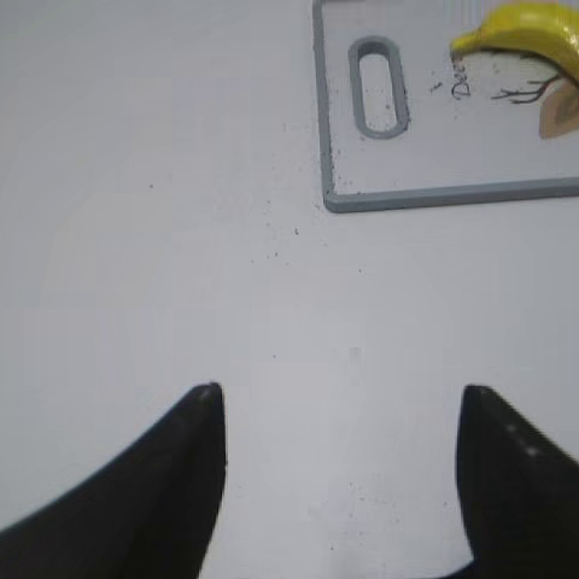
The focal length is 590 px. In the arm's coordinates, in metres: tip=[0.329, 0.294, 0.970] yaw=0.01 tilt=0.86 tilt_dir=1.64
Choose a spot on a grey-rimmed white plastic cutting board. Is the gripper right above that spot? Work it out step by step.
Grey-rimmed white plastic cutting board: at (465, 150)
Going straight down, the gripper lands at: (363, 535)
Error right in the picture: about 0.079 m
Error up in the picture: about 0.259 m
Picture right, in the arm's axes = (cos(yaw), sin(yaw)) = (cos(0.01), sin(0.01)) = (1.000, 0.010)
Picture up, in the arm's axes = (-sin(yaw), cos(yaw)) = (-0.010, 1.000)
Move = error right * picture right + error up * picture up = 0.079 * (1.000, 0.010) + 0.259 * (-0.010, 1.000) = (0.076, 0.260) m
New position = tip + move = (0.329, 0.294) + (0.076, 0.260) = (0.405, 0.554) m
Distance to move = sqrt(0.076^2 + 0.260^2) = 0.271 m
Lined up (within 0.02 m)? 0.271 >= 0.02, so no
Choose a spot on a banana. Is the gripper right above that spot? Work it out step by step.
Banana: at (553, 30)
Going straight down, the gripper lands at: (363, 535)
Error right in the picture: about 0.147 m
Error up in the picture: about 0.343 m
Picture right, in the arm's axes = (cos(yaw), sin(yaw)) = (cos(0.01), sin(0.01)) = (1.000, 0.010)
Picture up, in the arm's axes = (-sin(yaw), cos(yaw)) = (-0.010, 1.000)
Move = error right * picture right + error up * picture up = 0.147 * (1.000, 0.010) + 0.343 * (-0.010, 1.000) = (0.144, 0.344) m
New position = tip + move = (0.329, 0.294) + (0.144, 0.344) = (0.473, 0.638) m
Distance to move = sqrt(0.144^2 + 0.344^2) = 0.373 m
Lined up (within 0.02 m)? 0.373 >= 0.02, so no
